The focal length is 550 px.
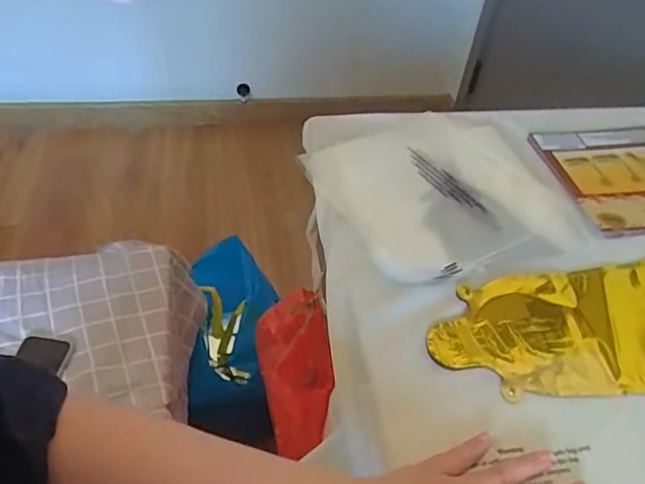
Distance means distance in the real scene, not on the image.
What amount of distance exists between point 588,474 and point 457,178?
0.309m

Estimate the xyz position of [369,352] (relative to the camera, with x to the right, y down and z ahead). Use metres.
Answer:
(0.036, 0.086, 0.428)

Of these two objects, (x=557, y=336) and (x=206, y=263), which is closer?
(x=557, y=336)

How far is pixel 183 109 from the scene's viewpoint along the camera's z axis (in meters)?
1.874

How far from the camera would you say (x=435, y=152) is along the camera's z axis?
61.1cm

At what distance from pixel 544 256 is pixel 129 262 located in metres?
0.666

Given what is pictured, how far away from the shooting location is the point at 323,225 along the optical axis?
0.535m

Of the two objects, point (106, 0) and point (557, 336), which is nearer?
point (557, 336)

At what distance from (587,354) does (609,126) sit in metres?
0.370

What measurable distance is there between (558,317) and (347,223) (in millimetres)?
203

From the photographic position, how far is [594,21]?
1751 mm

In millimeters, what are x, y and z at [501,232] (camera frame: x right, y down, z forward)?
(172, -9, 530)

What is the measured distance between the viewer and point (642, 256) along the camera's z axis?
53.4cm

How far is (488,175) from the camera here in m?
0.587

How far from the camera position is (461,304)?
467 millimetres

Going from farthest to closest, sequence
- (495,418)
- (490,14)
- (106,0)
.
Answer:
(490,14), (106,0), (495,418)

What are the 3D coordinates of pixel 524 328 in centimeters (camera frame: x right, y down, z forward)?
(16.4, 7.0, 44.9)

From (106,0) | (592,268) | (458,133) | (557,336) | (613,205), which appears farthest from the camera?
(106,0)

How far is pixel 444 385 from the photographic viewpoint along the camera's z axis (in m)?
0.418

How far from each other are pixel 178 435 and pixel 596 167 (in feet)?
1.737

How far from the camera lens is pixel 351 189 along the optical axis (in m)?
0.567

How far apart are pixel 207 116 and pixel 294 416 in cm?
141.6

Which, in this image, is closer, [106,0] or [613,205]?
[613,205]
